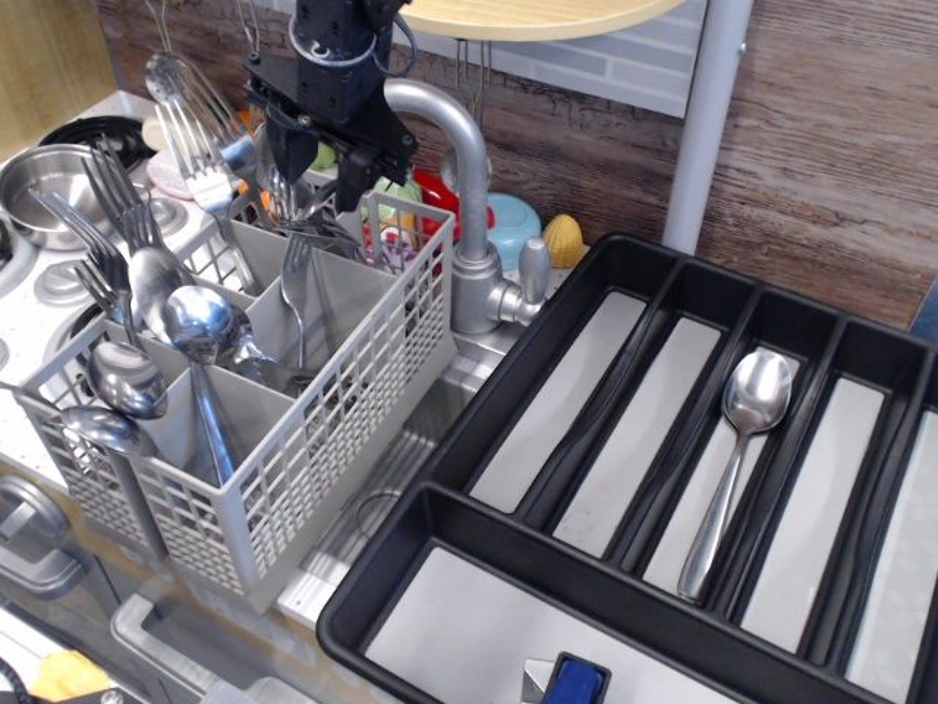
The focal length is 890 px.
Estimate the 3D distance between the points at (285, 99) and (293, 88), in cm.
0.7
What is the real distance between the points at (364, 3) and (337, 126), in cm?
7.2
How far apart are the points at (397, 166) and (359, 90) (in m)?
0.043
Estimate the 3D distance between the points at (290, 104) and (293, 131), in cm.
1.4
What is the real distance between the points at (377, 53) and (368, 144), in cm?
4.6
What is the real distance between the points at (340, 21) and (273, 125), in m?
0.094
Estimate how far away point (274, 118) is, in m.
0.467
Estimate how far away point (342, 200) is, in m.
0.496
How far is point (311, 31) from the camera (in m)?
0.407
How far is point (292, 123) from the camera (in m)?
0.471
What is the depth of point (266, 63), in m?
0.462
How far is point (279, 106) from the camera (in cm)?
46.9
